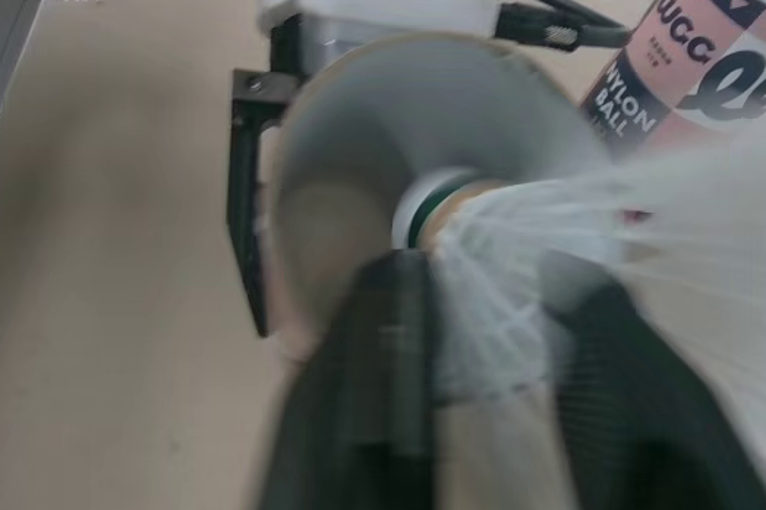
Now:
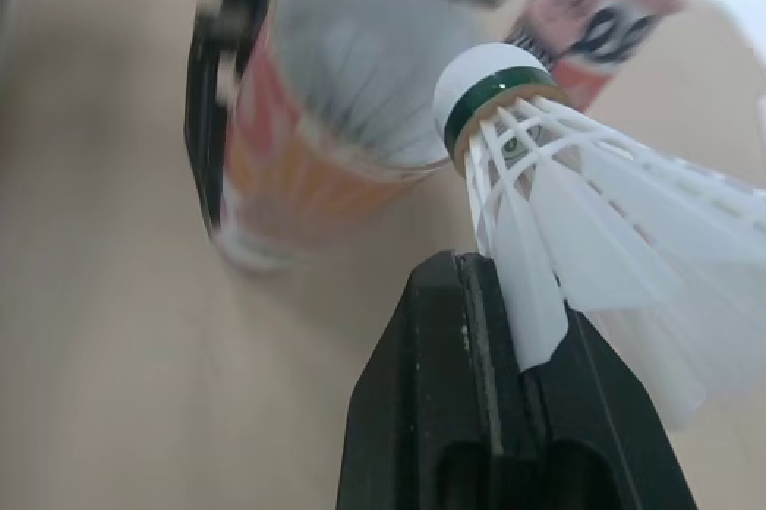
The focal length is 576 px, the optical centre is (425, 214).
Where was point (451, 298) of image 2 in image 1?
on the gripper
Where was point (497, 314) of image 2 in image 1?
on the gripper
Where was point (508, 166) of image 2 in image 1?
moved
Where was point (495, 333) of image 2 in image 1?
on the gripper
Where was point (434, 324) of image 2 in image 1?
on the gripper
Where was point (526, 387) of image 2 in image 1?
on the gripper
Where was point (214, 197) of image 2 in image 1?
moved
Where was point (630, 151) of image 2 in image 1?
moved
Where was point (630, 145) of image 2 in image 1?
moved
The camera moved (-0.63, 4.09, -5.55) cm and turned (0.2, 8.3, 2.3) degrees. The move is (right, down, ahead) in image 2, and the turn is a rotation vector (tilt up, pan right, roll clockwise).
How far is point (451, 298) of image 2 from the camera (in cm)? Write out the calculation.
In image 1: it moves with the camera, so can't triangulate
Estimated depth ≈ 7.0 cm
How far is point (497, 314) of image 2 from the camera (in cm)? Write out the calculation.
In image 1: it moves with the camera, so can't triangulate
Estimated depth ≈ 6.9 cm
